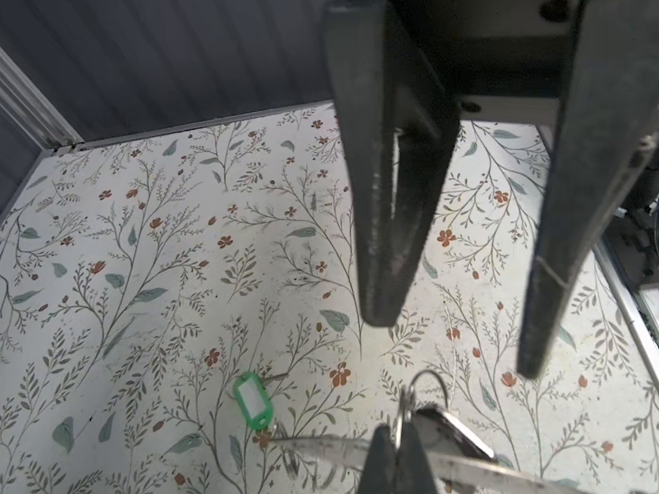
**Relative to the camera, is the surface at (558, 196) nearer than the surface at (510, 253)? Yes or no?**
Yes

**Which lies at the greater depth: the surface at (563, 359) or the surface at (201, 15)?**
The surface at (201, 15)

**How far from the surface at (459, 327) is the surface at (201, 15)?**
51.5 cm

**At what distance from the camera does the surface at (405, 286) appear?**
12.3 cm

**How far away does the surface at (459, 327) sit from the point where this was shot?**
36.2 cm

